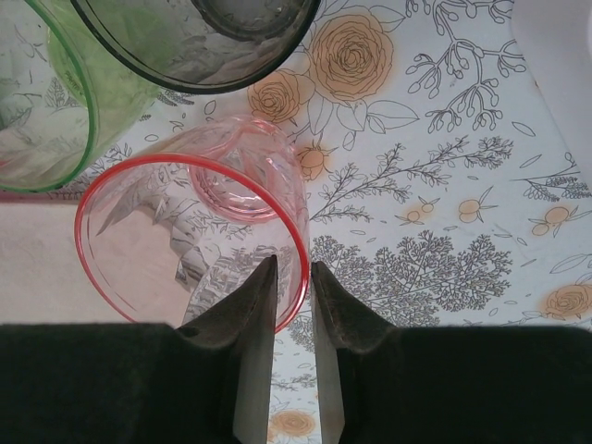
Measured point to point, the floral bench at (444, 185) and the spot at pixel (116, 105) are 16.2 centimetres apart.
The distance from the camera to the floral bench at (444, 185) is 19.8 centimetres.
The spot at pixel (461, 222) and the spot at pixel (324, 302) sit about 14.2 centimetres from each other.
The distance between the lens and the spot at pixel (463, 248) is 21.7 centimetres.
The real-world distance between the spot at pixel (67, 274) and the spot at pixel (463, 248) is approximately 26.7 centimetres.
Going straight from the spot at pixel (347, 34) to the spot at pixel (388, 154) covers 6.2 centimetres.
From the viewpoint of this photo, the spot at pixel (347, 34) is 16.5 centimetres away.
